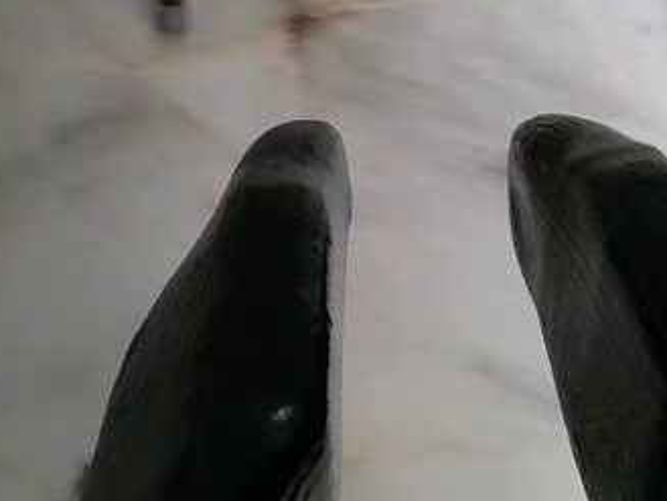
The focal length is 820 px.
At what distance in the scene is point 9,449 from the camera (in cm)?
67.5

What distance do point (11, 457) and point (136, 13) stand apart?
0.38 m

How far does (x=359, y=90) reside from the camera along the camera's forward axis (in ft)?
2.20

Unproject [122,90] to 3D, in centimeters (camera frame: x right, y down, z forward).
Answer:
(-18.2, -13.7, 69.5)

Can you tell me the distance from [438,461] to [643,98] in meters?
0.34

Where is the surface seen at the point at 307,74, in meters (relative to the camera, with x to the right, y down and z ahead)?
(-0.023, -0.146, 0.673)

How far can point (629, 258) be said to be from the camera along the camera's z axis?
6.5 centimetres

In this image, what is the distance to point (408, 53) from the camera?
0.67 meters

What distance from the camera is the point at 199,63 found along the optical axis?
0.68 m

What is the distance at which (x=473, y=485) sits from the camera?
0.65 m

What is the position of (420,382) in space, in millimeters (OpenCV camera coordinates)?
(67, 103, 660)

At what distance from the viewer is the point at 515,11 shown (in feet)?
2.21

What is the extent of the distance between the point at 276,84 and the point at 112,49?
15.3 centimetres

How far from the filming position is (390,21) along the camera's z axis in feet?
2.21

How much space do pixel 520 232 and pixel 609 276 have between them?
3.0 cm

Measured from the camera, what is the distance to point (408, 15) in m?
0.67
